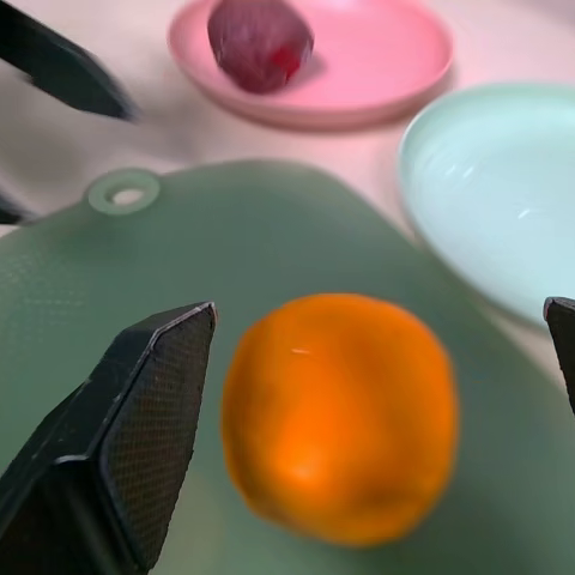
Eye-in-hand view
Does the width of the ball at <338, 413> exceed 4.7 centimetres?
yep

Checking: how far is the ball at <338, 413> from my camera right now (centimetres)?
Looking through the camera, the ball at <338, 413> is about 10.9 centimetres away.

